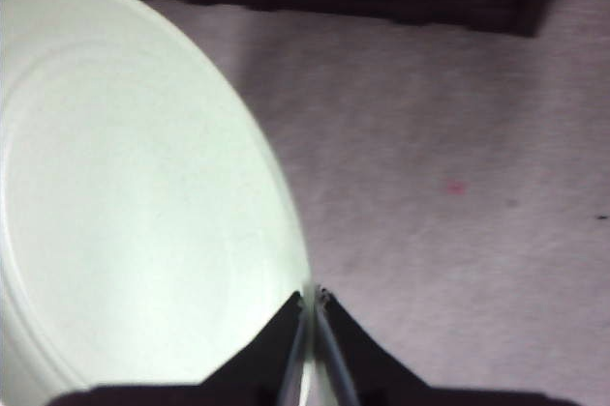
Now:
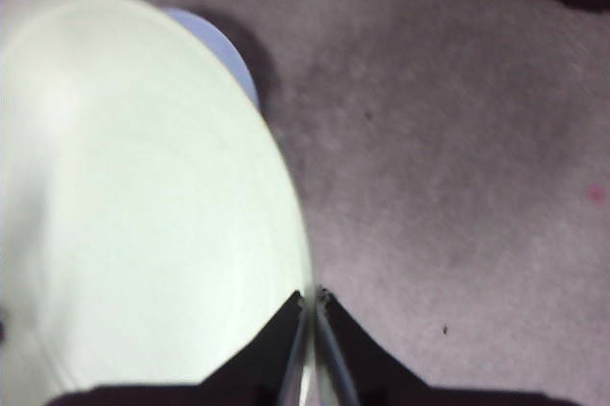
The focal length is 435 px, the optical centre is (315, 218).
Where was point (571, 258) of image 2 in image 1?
[448, 249]
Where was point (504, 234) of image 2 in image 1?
[387, 237]
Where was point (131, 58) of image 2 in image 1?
out of view
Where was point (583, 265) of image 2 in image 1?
[459, 254]
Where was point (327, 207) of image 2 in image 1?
hidden
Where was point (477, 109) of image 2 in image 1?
[343, 126]
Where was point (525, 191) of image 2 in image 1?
[397, 195]
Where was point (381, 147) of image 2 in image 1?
hidden
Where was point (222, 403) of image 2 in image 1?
on the gripper
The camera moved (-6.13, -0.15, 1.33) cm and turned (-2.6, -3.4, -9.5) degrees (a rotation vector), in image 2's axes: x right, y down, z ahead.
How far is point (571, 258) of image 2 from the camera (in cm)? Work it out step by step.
In image 1: (448, 249)
Lens distortion: small
Without the rotation = (448, 249) rotated by (2.6, 3.4, 9.5) degrees = (471, 254)
Parallax in x = 471 - 571 = -100 px
Pixels from centre = 471 - 315 = 156 px
Depth = (focal length · move right - pixels from centre · move ahead) / parallax = (435 · (-6.13) - 156 · 1.33) / (-100) = (-2666.55 - 207.48) / (-100) = -2874.03 / (-100) = 28.7 cm
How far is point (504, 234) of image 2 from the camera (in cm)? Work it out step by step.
In image 1: (387, 237)
Lens distortion: small
Without the rotation = (387, 237) rotated by (2.6, 3.4, 9.5) degrees = (411, 231)
Parallax in x = 411 - 504 = -93 px
Pixels from centre = 411 - 315 = 96 px
Depth = (focal length · move right - pixels from centre · move ahead) / parallax = (435 · (-6.13) - 96 · 1.33) / (-93) = (-2666.55 - 127.68) / (-93) = -2794.23 / (-93) = 30.0 cm
